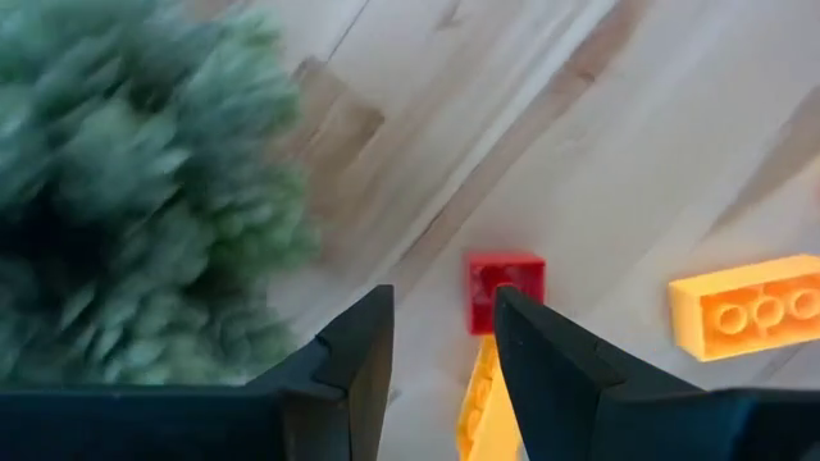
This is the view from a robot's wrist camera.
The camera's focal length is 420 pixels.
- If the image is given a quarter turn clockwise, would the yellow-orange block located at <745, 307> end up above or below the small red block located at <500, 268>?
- Below
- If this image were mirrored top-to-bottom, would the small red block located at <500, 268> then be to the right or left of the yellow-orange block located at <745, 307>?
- Left
